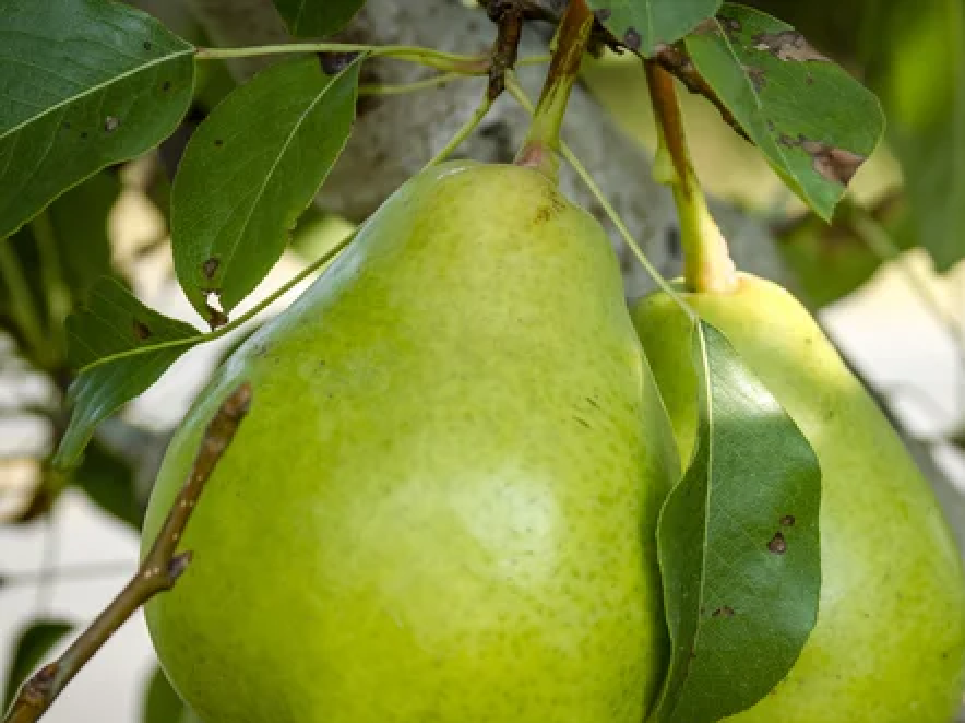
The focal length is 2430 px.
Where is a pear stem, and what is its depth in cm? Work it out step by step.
Location: (688, 193)
Endpoints: (651, 64), (717, 293)
Size in the image = sqrt((717 - 651)^2 + (293 - 64)^2) = 238 px
Real size: about 3.8 cm
Depth = focal length * real size / size in the image = 2430 * 3.8 / 238 = 38.8 cm
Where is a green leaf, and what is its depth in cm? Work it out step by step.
Location: (734, 551)
Endpoints: (721, 717), (725, 337)
Size in the image = sqrt((725 - 721)^2 + (717 - 337)^2) = 380 px
Real size: about 5.3 cm
Depth = focal length * real size / size in the image = 2430 * 5.3 / 380 = 33.9 cm
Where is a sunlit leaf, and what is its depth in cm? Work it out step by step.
Location: (256, 175)
Endpoints: (188, 298), (322, 64)
Size in the image = sqrt((322 - 188)^2 + (298 - 64)^2) = 270 px
Real size: about 4.0 cm
Depth = focal length * real size / size in the image = 2430 * 4.0 / 270 = 36.0 cm
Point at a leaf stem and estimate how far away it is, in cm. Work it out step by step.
Location: (359, 49)
Endpoints: (197, 49), (490, 60)
Size in the image = sqrt((490 - 197)^2 + (60 - 49)^2) = 293 px
Real size: about 4.3 cm
Depth = focal length * real size / size in the image = 2430 * 4.3 / 293 = 35.7 cm
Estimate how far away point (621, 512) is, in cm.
33.5
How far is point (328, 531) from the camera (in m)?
0.320
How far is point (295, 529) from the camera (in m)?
0.322
